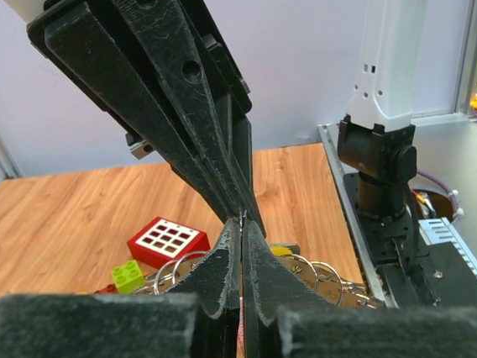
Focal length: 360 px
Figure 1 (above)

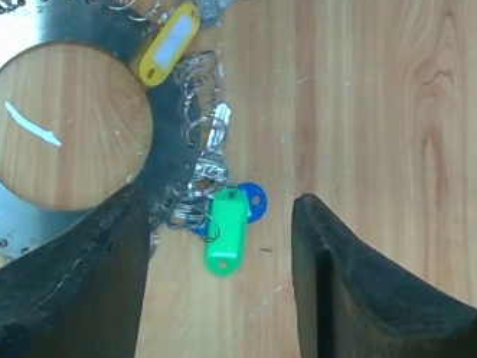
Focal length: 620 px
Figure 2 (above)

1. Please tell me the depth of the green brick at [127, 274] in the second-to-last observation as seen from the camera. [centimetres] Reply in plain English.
The depth is 43.5 cm.
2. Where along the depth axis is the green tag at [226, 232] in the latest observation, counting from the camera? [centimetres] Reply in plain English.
Somewhere near 34.4 cm.
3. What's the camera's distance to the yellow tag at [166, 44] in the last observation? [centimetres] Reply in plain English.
Roughly 31.6 cm.
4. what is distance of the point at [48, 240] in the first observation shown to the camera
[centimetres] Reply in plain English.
It's about 59.6 cm away.
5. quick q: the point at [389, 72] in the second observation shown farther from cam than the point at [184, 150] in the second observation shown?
Yes.
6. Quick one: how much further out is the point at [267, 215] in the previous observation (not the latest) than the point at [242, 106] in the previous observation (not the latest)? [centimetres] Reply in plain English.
I'd say 34.6 cm.
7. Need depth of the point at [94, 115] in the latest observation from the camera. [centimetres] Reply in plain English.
Maybe 32.3 cm.
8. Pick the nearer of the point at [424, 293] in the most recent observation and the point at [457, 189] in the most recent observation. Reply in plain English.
The point at [424, 293] in the most recent observation is closer.
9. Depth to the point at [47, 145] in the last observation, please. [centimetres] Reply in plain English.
31.4 cm.
